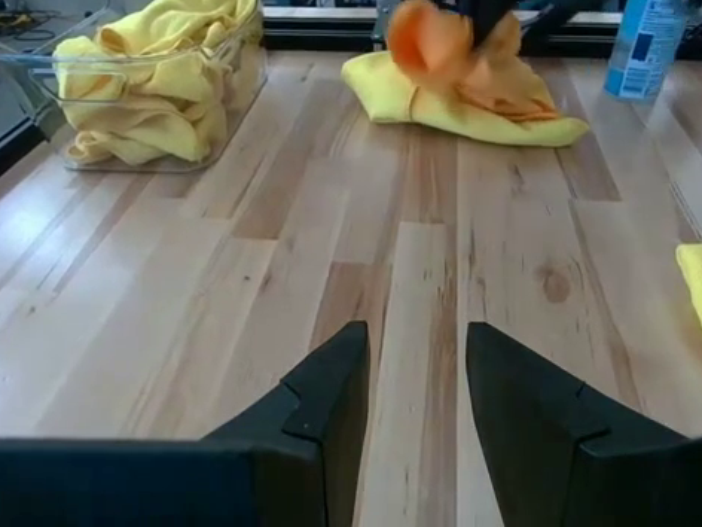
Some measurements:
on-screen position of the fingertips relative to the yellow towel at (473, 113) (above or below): below
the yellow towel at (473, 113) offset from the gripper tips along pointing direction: 36.3 centimetres
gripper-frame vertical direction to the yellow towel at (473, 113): up
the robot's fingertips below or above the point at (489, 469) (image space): above
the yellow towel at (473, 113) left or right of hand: right
